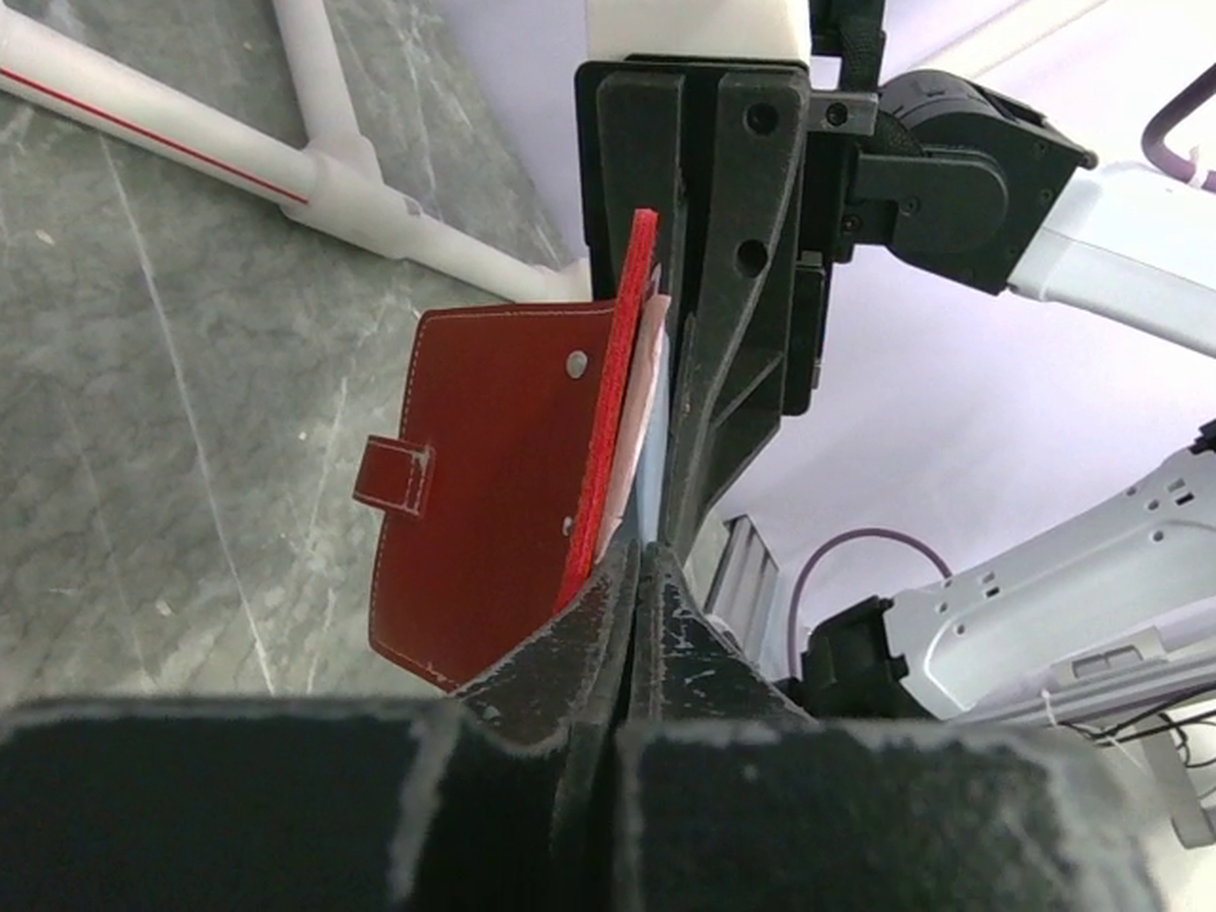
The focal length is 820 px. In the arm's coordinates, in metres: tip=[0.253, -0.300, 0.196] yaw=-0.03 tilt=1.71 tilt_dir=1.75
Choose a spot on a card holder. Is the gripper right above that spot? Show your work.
Card holder: pixel (487, 477)
Where the gripper would land: (59, 835)
Gap right in the image ≈ 0.000 m
Gap up in the image ≈ 0.062 m
Image right, in the arm's axes = (cos(yaw), sin(yaw)) = (cos(-0.03), sin(-0.03)) = (1.000, -0.030)
Image up, in the arm's axes = (-sin(yaw), cos(yaw)) = (0.030, 1.000)
Move = gap right × image right + gap up × image up = 0.000 × (1.000, -0.030) + 0.062 × (0.030, 1.000) = (0.002, 0.062) m
Goal = tip + move = (0.253, -0.300) + (0.002, 0.062) = (0.255, -0.238) m
Distance to move = √(0.002² + 0.062²) = 0.062 m
Lined up (within 0.02 m)? 0.062 ≥ 0.02, so no
